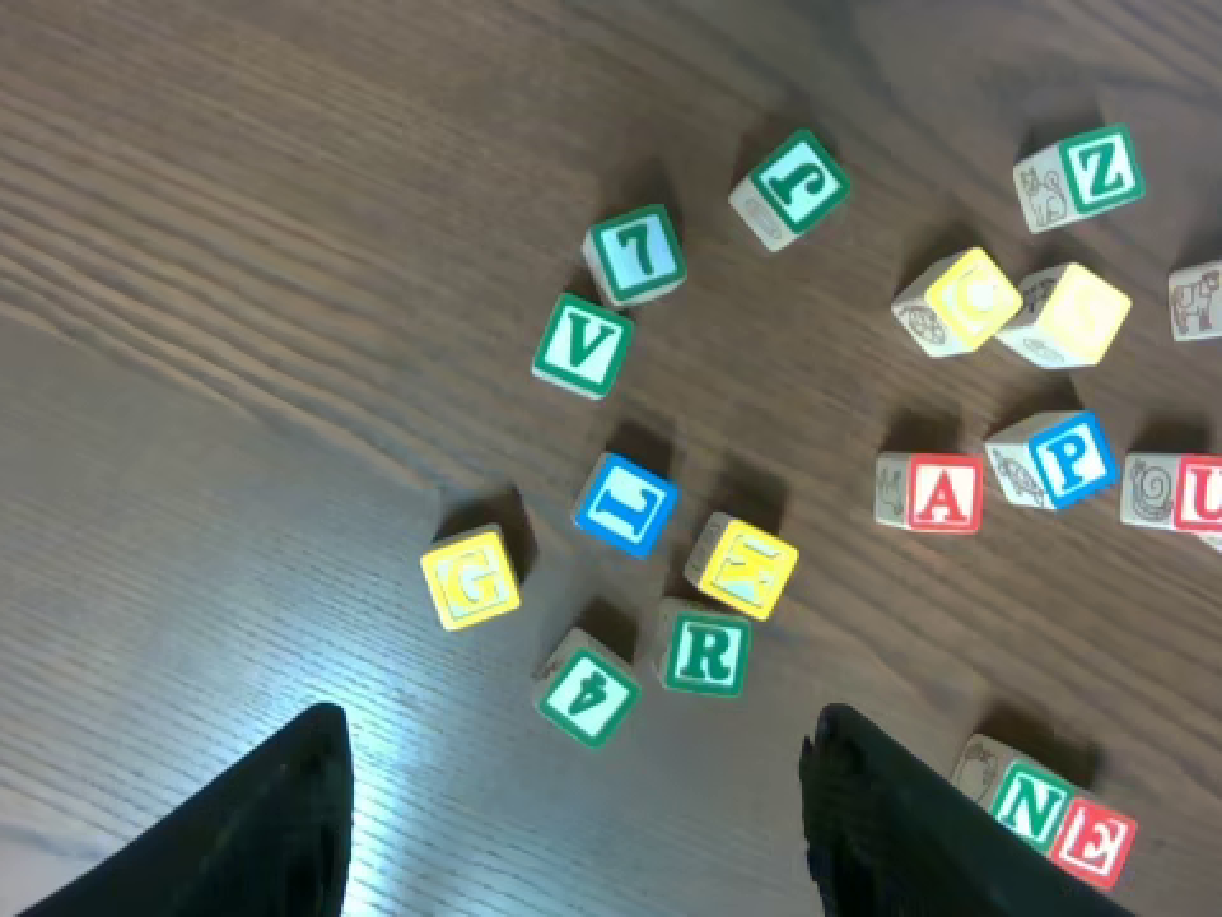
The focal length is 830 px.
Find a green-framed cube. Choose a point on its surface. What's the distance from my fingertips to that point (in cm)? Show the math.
Where the fingertips would meet: pixel (562, 752), depth ≈ 9.5 cm
Green-framed cube: pixel (630, 245), depth ≈ 30.6 cm
Forward = object depth − fingertip depth = 30.6 − 9.5 = 21.1 cm
Right of the fingertips ≈ 2.3 cm
Down from the fingertips ≈ -11.3 cm
Straight-line distance = √(forward² + right² + down²) = √(21.1² + 2.3² + (-11.3)²) = 24.0 cm
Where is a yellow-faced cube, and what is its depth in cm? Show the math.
Location: (467, 564)
Edges: (456, 536), (484, 620)
Size in pixels = √((484 − 456)² + (620 − 536)²) = 89 px
True size ≈ 3.3 cm
Depth = focal length × true size ÷ size in pixels = 830 × 3.3 ÷ 89 = 30.8 cm
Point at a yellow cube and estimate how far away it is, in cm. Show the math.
Location: (1060, 332)
Edges: (1025, 298), (1111, 341)
Size in pixels = √((1111 − 1025)² + (341 − 298)²) = 96 px
True size ≈ 3.6 cm
Depth = focal length × true size ÷ size in pixels = 830 × 3.6 ÷ 96 = 31.1 cm
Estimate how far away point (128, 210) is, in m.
0.322
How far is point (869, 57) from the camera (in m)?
0.340
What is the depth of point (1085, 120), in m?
0.346
